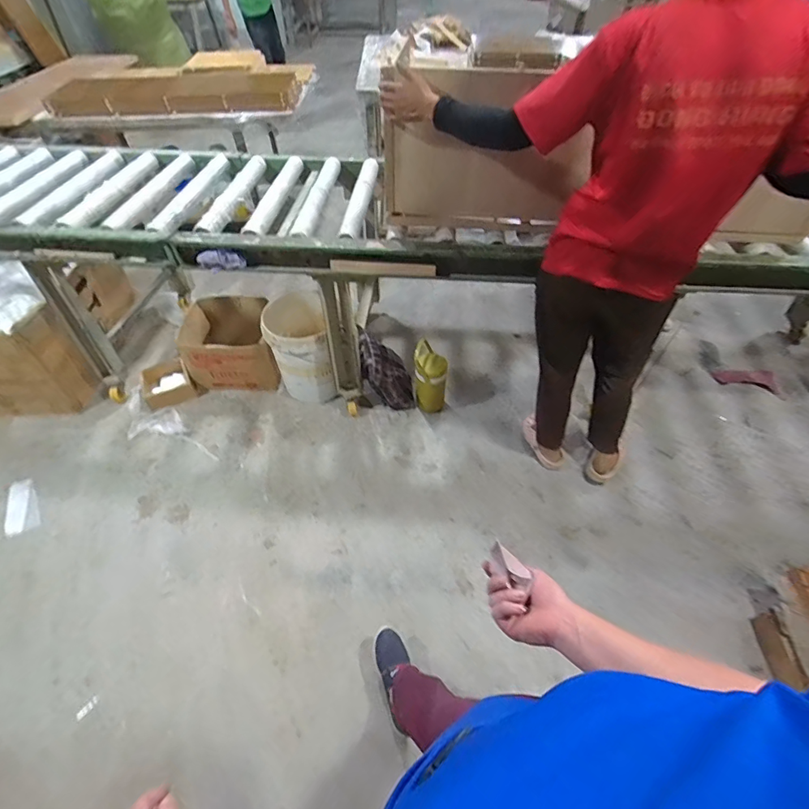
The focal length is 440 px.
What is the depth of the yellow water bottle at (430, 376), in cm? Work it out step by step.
Edge pixels: (425, 339), (425, 413)
True size: about 28.9 cm
Size in the image = 413 - 339 = 74 px
Depth = focal length * true size / size in the image = 440 * 28.9 / 74 = 171.8 cm
